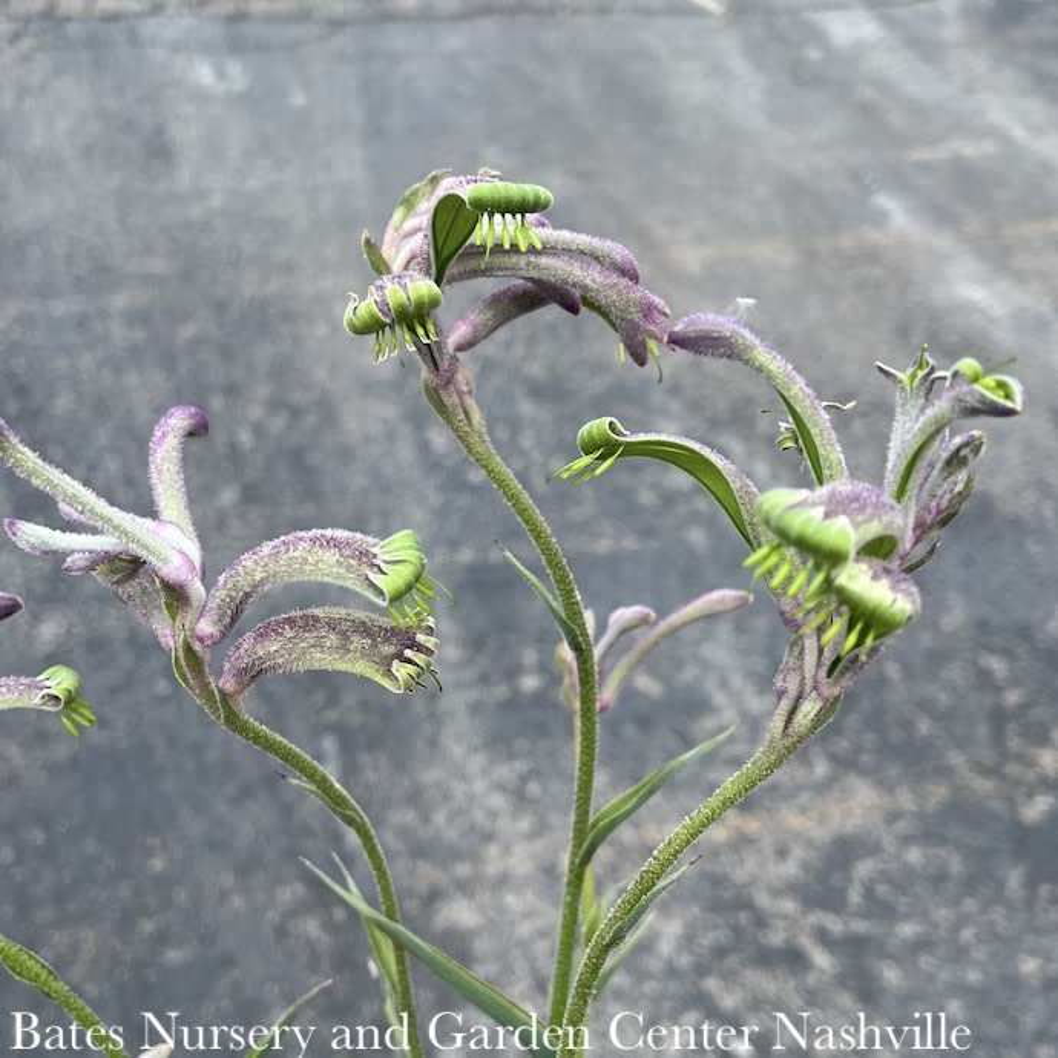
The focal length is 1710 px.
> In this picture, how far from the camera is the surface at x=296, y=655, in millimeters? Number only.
310
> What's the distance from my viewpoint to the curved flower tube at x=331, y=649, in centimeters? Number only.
31.0
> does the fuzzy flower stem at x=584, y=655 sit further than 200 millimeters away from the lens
Yes.
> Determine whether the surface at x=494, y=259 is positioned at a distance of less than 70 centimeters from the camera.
Yes.
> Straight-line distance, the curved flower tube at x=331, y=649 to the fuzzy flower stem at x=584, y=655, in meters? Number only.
0.049
